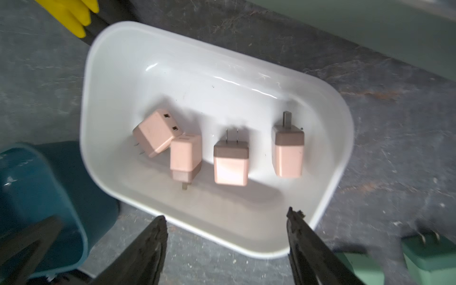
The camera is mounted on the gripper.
Someone sharing the camera's viewpoint is told to glance toward the dark teal rounded plastic tub near <48, 186>. With 12 o'clock straight ahead, should they glance nearer 3 o'clock or 9 o'clock?
Answer:
9 o'clock
If you read the photo like a line of Hebrew text, does the mint green plug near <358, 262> come after or before the middle?
Answer:
Before
If the photo were flipped horizontally, which side would the mint green plug be on, right or left?
Answer:
Left
